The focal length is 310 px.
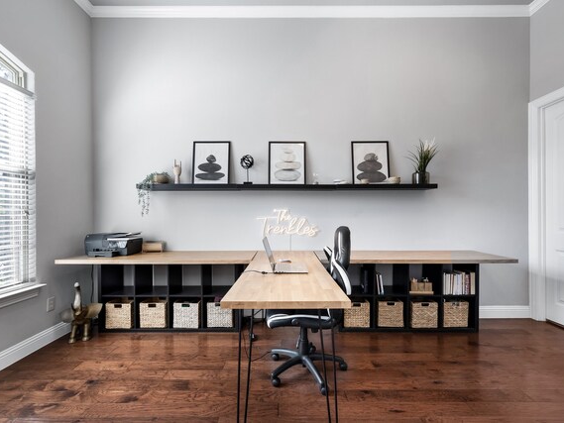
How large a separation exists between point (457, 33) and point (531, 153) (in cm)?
154

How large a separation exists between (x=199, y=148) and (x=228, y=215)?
0.80m

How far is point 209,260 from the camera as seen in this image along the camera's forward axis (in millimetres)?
2917

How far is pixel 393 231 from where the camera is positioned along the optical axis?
339cm

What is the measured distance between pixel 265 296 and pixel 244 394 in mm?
930

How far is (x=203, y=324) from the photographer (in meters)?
3.11

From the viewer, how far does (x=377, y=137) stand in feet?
11.1

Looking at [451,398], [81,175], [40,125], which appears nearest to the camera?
[451,398]

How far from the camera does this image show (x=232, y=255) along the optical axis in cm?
316

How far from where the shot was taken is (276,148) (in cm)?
340

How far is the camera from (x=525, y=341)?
273cm

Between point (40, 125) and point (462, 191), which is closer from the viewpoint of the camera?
point (40, 125)

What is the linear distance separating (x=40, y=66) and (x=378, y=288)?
3.67 m

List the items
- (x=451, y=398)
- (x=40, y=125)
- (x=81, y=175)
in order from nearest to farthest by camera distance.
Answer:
1. (x=451, y=398)
2. (x=40, y=125)
3. (x=81, y=175)

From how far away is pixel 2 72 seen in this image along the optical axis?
8.21 feet

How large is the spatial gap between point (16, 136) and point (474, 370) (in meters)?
3.99

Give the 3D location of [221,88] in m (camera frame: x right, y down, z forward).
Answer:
(-0.66, -1.35, 3.44)

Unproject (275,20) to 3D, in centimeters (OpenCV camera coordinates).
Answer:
(-7, -209, 340)

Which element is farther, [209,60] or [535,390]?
[209,60]

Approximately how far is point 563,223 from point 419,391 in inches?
94.7

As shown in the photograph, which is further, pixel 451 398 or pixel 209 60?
pixel 209 60

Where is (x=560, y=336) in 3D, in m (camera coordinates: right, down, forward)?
(2.61, 1.17, 2.83)

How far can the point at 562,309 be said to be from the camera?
3.03 metres
